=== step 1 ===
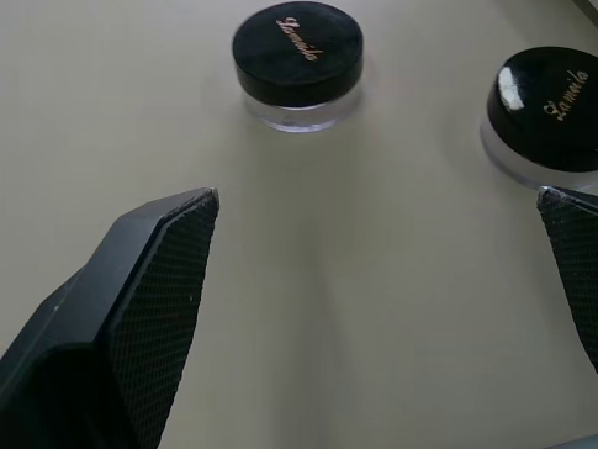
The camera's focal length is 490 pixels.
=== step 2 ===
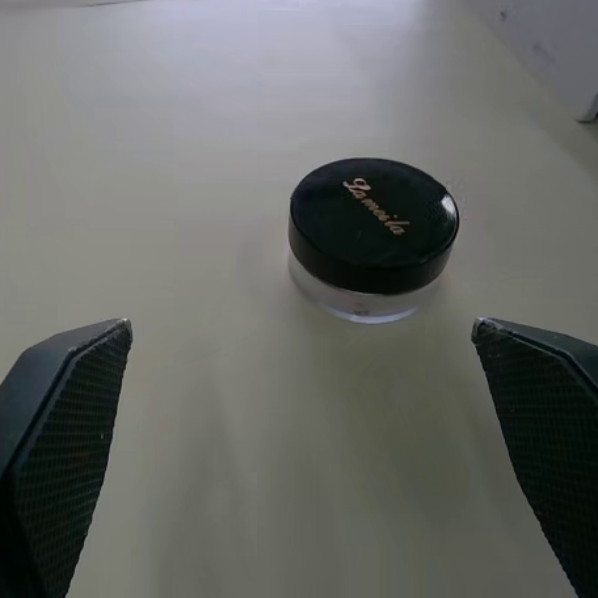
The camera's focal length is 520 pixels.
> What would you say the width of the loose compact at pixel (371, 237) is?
About 4.8 cm.
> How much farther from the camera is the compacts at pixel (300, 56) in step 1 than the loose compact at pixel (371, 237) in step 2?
3.5 cm.
